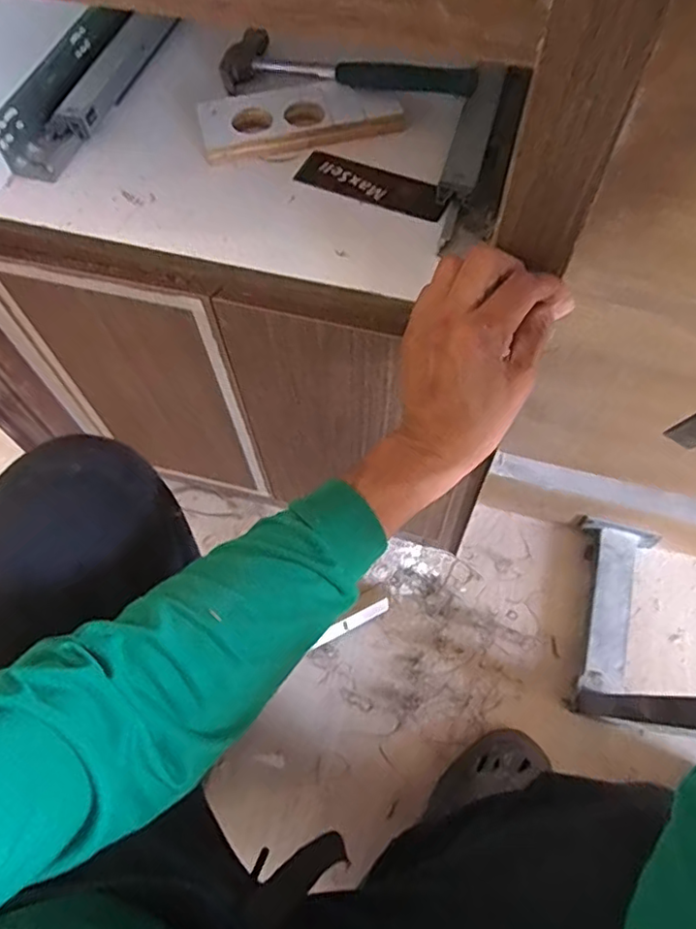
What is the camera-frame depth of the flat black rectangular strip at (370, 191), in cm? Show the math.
Edge pixels: (301, 166), (446, 209)
Actual size parallel to the image plane ≈ 12.9 cm
Size in pixels = √((446 - 301)² + (209 - 166)²) = 151 px
Focal length ≈ 610 px
Depth = focal length · actual size / size in pixels = 610 · 12.9 / 151 = 52.1 cm
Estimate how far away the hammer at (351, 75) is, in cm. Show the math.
Edge pixels: (219, 68), (478, 71)
Actual size parallel to the image plane ≈ 23.1 cm
Size in pixels = √((478 - 219)² + (71 - 68)²) = 259 px
Depth = focal length · actual size / size in pixels = 610 · 23.1 / 259 = 54.4 cm
